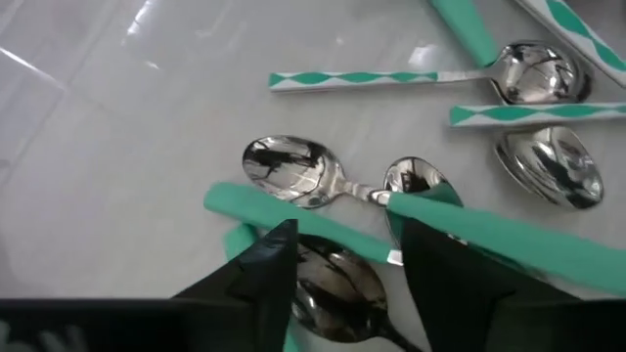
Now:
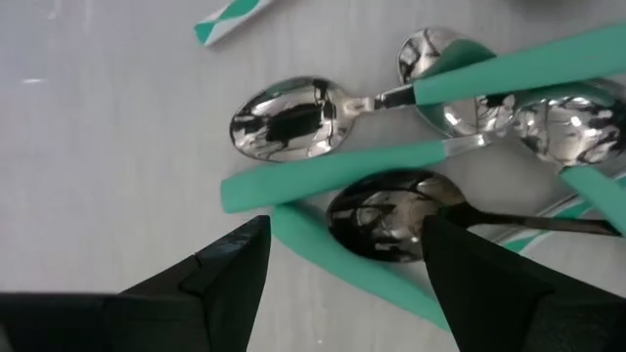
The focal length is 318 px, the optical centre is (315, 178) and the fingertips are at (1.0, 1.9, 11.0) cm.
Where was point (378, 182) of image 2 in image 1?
[324, 246]
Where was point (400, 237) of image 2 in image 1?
[314, 307]
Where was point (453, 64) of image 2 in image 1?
[430, 195]
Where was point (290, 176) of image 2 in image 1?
[266, 205]
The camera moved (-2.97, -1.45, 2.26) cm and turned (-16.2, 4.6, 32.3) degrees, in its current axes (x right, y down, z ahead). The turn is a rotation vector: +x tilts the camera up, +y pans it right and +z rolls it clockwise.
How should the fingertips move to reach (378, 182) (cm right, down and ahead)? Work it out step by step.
Match in image 1: (324, 246)
Lens distortion: small
Without the rotation = (324, 246) rotated by (16.2, -4.6, -32.3) degrees = (309, 152)
Parallax in x = 309 − 378 = -69 px
Pixels from centre = 309 − 315 = -6 px
Depth = (focal length × move right − pixels from centre × move ahead) ÷ parallax = (318 × (-2.97) − (-6) × 2.26) ÷ (-69) = (-944.46 − (-13.56)) ÷ (-69) = -930.9 ÷ (-69) = 13.5 cm
Right of the camera = (x − centre x) × depth ÷ focal length = (378 − 315) × 13.5 ÷ 318 = 2.7 cm
Down from the camera = (y − centre y) × depth ÷ focal length = (182 − 178) × 13.5 ÷ 318 = 0.2 cm
Offset = (right, down, depth) − fingertips = (2.7, 0.2, 13.5) − (1.0, 1.9, 11.0) = (1.7, -1.7, 2.5) cm
Between the fingers? no
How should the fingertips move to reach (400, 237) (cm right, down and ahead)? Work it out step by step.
Match in image 1: (314, 307)
Lens distortion: small
Without the rotation = (314, 307) rotated by (16.2, -4.6, -32.3) degrees = (331, 204)
Parallax in x = 331 − 400 = -69 px
Pixels from centre = 331 − 315 = 16 px
Depth = (focal length × move right − pixels from centre × move ahead) ÷ parallax = (318 × (-2.97) − 16 × 2.26) ÷ (-69) = (-944.46 − 36.16) ÷ (-69) = -980.62 ÷ (-69) = 14.2 cm
Right of the camera = (x − centre x) × depth ÷ focal length = (400 − 315) × 14.2 ÷ 318 = 3.8 cm
Down from the camera = (y − centre y) × depth ÷ focal length = (237 − 178) × 14.2 ÷ 318 = 2.6 cm
Offset = (right, down, depth) − fingertips = (3.8, 2.6, 14.2) − (1.0, 1.9, 11.0) = (2.8, 0.7, 3.2) cm
Between the fingers? no
